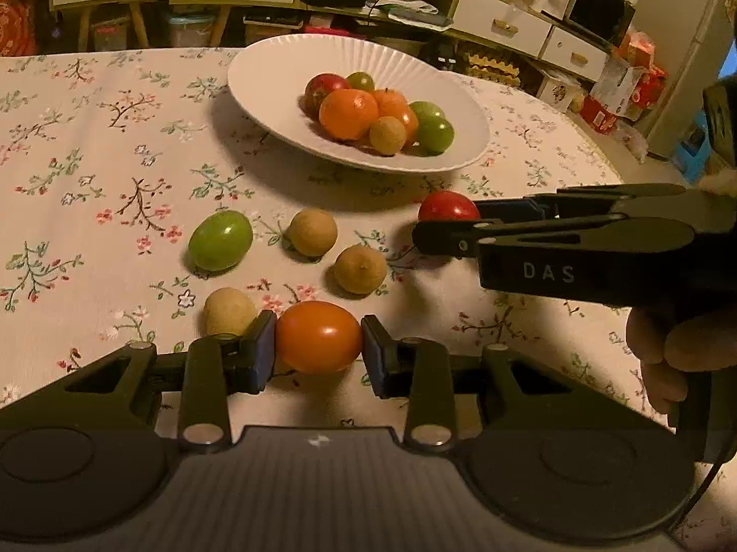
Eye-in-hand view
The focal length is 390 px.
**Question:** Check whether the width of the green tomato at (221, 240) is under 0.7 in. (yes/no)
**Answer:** no

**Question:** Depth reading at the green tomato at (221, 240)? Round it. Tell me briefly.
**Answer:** Close to 7 in.

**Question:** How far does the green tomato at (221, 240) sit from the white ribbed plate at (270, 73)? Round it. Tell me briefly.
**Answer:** Estimated: 7 in.

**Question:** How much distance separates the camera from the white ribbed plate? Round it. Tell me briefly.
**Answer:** Looks like 12 in.

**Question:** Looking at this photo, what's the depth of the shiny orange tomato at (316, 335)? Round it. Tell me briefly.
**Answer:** 5 in or so.

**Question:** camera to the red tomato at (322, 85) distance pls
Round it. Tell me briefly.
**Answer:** Roughly 11 in from the viewpoint.

